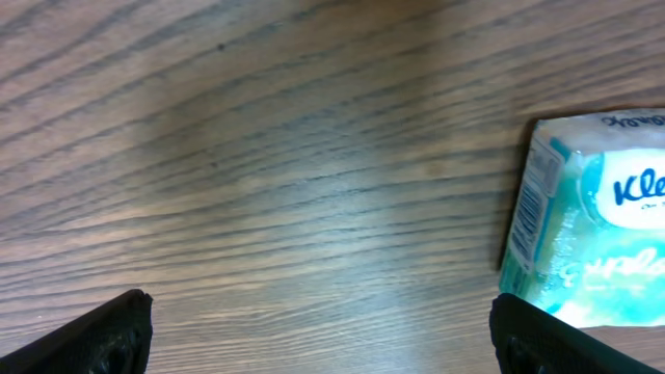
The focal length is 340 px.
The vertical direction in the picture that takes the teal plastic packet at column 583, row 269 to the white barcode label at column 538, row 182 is up.
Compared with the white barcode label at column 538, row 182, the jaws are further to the left in the image.
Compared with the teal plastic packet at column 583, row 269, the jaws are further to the left in the image.
